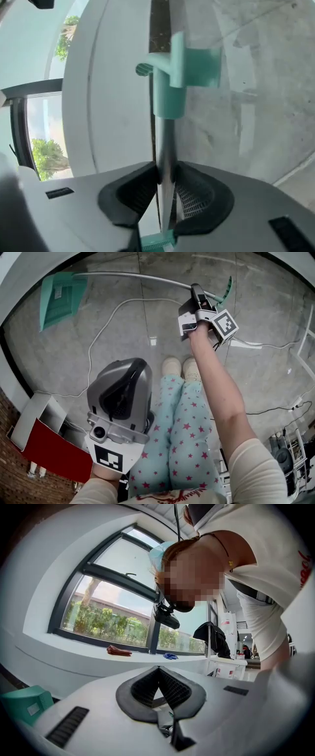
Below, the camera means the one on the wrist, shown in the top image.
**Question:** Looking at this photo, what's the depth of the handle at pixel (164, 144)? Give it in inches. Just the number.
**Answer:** 3.3

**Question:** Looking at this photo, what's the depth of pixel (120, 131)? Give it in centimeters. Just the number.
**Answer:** 32.2

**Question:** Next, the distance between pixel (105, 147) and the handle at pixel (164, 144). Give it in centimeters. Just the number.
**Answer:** 31.7

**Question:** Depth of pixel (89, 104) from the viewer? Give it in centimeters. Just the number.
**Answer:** 31.5

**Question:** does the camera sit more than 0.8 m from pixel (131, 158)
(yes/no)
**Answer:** no

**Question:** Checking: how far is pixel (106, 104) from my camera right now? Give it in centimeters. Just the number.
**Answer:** 31.3

